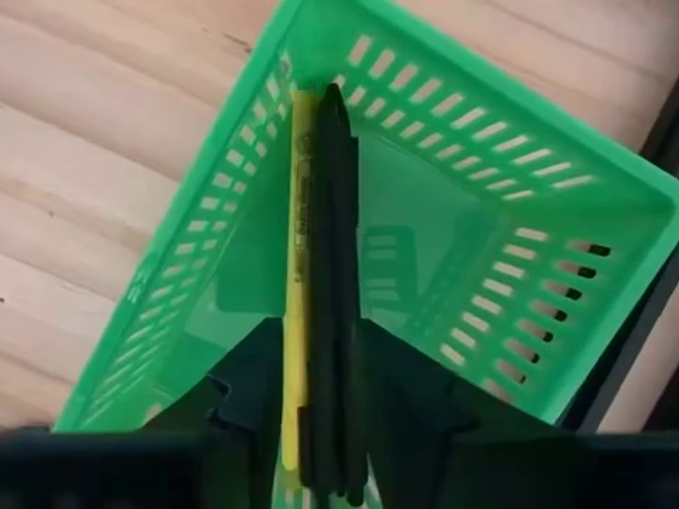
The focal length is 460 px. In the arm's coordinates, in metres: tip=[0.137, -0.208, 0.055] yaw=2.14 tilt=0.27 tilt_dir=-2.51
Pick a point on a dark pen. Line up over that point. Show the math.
Dark pen: pixel (335, 255)
Going straight down, the gripper lands at: (313, 312)
Offset right in the picture ≈ 0.007 m
Offset up in the picture ≈ 0.017 m
Picture right, in the arm's axes = (cos(yaw), sin(yaw)) = (cos(2.14), sin(2.14)) = (-0.539, 0.842)
Picture up, in the arm's axes = (-sin(yaw), cos(yaw)) = (-0.842, -0.539)
Move = offset right · picture right + offset up · picture up = 0.007 · (-0.539, 0.842) + 0.017 · (-0.842, -0.539) = (-0.018, -0.003) m
Goal = tip + move = (0.137, -0.208) + (-0.018, -0.003) = (0.119, -0.211) m
Distance to move = √((-0.018)² + (-0.003)²) = 0.018 m
Lined up before the move (within 0.02 m)? 0.018 < 0.02, so yes
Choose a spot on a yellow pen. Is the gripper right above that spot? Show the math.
Yellow pen: pixel (296, 255)
Going straight down, the gripper lands at: (313, 312)
Offset right in the picture ≈ -0.005 m
Offset up in the picture ≈ 0.016 m
Picture right, in the arm's axes = (cos(yaw), sin(yaw)) = (cos(2.14), sin(2.14)) = (-0.539, 0.842)
Picture up, in the arm's axes = (-sin(yaw), cos(yaw)) = (-0.842, -0.539)
Move = offset right · picture right + offset up · picture up = -0.005 · (-0.539, 0.842) + 0.016 · (-0.842, -0.539) = (-0.011, -0.013) m
Goal = tip + move = (0.137, -0.208) + (-0.011, -0.013) = (0.126, -0.221) m
Distance to move = √((-0.011)² + (-0.013)²) = 0.017 m
Lined up (within 0.02 m)? 0.017 < 0.02, so yes
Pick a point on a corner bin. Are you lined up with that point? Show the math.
Corner bin: pixel (621, 183)
Going straight down, the gripper lands at: (313, 312)
Offset right in the picture ≈ 0.079 m
Offset up in the picture ≈ 0.038 m
Picture right, in the arm's axes = (cos(yaw), sin(yaw)) = (cos(2.14), sin(2.14)) = (-0.539, 0.842)
Picture up, in the arm's axes = (-sin(yaw), cos(yaw)) = (-0.842, -0.539)
Move = offset right · picture right + offset up · picture up = 0.079 · (-0.539, 0.842) + 0.038 · (-0.842, -0.539) = (-0.075, 0.046) m
Goal = tip + move = (0.137, -0.208) + (-0.075, 0.046) = (0.062, -0.162) m
Distance to move = √((-0.075)² + 0.046²) = 0.088 m
Lined up (within 0.02 m)? 0.088 ≥ 0.02, so no
